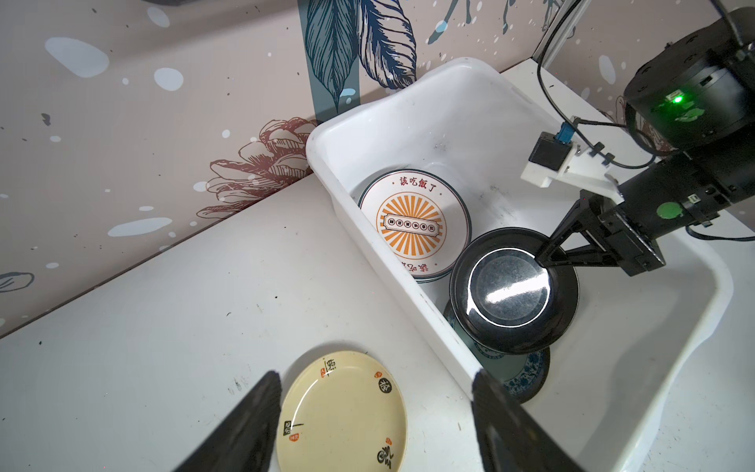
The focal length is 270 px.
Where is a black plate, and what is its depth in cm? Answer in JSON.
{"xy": [512, 299], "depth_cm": 34.2}
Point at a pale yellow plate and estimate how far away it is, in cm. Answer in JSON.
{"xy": [342, 426], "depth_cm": 32.4}
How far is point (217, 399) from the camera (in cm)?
32.6
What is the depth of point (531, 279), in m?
0.34
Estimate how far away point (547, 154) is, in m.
0.28
